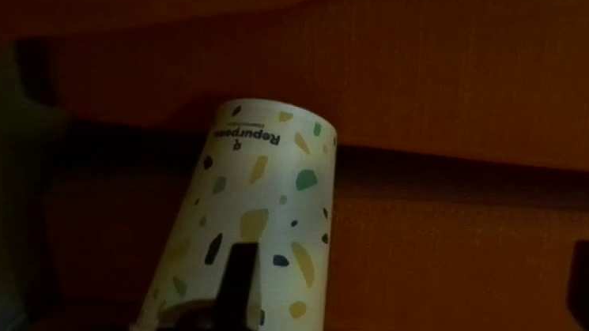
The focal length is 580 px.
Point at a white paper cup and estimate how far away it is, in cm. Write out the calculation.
Location: (258, 200)
Opposite edges: (177, 216), (329, 230)
Span in pixels = √((329 − 177)² + (230 − 216)²) = 153 px
Physical span ≈ 6.6 cm
Distance from the camera = focal length × physical span / span in pixels = 580 × 6.6 / 153 = 25.0 cm
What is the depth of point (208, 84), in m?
0.296
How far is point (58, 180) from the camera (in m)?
0.351
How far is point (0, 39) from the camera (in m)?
0.154
